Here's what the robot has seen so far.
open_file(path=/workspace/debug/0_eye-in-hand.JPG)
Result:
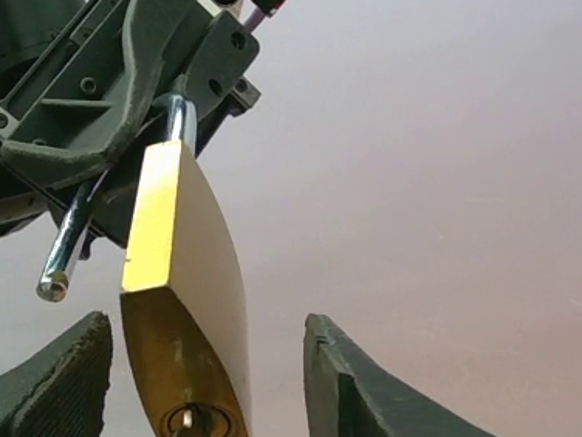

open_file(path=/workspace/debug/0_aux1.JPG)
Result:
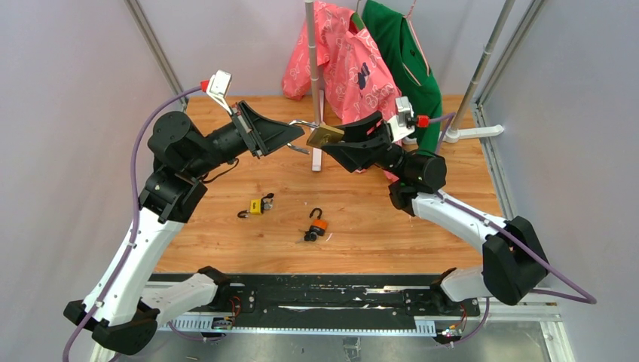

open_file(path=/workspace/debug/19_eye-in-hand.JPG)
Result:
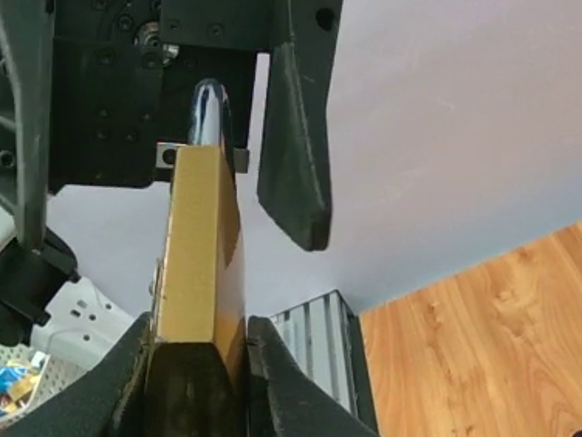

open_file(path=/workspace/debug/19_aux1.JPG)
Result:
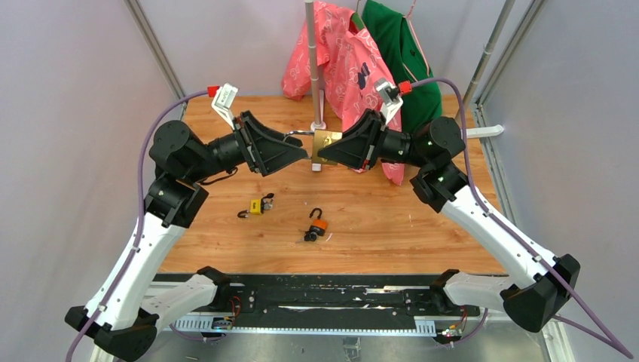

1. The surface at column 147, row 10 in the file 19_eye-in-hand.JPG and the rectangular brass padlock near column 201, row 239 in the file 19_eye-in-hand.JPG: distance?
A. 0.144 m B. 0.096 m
A
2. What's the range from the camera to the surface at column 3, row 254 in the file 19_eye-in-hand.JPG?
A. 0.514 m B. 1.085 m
A
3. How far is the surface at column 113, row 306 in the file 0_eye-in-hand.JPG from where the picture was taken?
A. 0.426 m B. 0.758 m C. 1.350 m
B
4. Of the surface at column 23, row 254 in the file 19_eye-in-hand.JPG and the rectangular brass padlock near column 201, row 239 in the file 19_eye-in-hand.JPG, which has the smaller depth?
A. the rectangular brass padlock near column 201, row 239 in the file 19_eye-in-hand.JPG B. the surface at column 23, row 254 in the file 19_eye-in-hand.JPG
A
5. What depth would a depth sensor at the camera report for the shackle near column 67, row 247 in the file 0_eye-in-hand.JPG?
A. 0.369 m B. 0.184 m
B
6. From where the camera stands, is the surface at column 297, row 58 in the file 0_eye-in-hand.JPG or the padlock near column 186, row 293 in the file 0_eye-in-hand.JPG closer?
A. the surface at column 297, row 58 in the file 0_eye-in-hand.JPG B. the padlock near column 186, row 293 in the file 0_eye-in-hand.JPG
B
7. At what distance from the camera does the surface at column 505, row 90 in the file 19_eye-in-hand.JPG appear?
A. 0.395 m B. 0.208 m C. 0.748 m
C
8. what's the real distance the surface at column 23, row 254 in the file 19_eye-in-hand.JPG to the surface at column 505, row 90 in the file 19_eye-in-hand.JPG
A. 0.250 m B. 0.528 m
B
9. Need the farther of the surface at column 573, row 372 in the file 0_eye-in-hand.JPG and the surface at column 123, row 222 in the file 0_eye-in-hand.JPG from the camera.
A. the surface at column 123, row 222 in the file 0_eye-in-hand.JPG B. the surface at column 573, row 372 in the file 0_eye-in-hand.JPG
B
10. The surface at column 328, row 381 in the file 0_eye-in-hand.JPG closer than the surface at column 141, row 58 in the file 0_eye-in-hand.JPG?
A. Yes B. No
A
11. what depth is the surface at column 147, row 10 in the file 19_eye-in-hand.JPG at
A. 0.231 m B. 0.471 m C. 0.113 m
A
